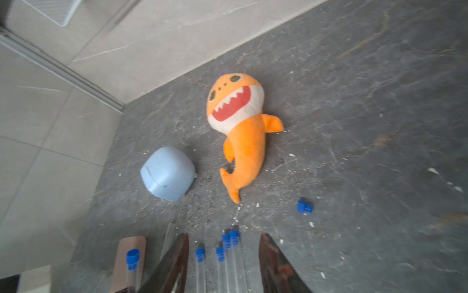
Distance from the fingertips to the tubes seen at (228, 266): 23 centimeters.
